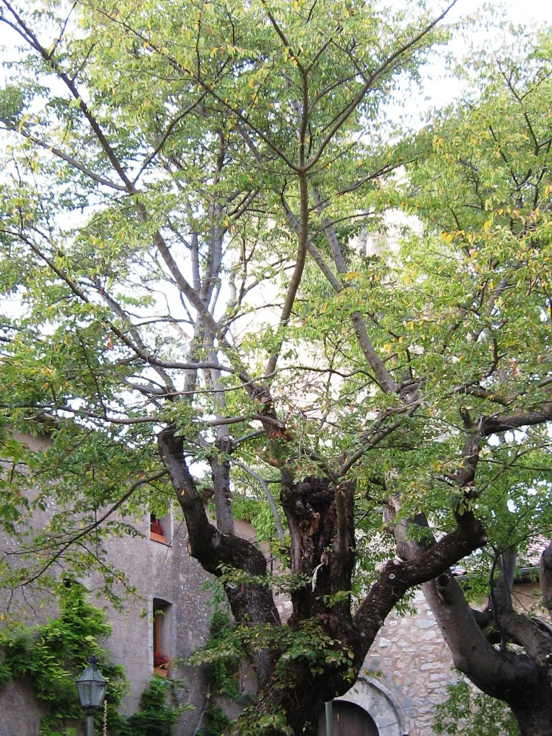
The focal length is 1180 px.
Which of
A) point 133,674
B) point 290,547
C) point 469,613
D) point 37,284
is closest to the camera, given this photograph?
point 37,284

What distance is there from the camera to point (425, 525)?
37.8ft

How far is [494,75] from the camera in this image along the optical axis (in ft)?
37.7

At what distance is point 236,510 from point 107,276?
441 centimetres

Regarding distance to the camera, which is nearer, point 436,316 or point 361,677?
point 436,316

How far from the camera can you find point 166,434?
997cm

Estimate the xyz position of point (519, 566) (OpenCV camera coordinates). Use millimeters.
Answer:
(3578, 2929, 17261)

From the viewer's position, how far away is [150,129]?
33.7 feet

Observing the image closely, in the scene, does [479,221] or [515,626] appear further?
[515,626]

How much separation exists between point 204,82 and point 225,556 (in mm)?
3850

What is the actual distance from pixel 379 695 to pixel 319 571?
11.3 metres

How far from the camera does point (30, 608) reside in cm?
1395

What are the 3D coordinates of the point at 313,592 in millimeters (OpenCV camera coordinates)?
(310, 1838, 9572)

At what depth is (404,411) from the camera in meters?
9.14

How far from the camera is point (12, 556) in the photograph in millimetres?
16004

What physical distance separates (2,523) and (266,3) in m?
4.85

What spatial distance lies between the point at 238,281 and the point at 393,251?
6.71 feet

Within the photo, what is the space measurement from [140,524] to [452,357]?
35.7 ft

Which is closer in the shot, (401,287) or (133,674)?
(401,287)

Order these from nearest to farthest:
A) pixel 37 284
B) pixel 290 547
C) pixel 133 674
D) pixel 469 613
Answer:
pixel 37 284 < pixel 290 547 < pixel 469 613 < pixel 133 674

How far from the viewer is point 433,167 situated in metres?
11.4

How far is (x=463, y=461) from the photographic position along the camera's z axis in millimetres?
9567

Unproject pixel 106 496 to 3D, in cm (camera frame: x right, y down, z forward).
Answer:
(-155, 117, 1073)
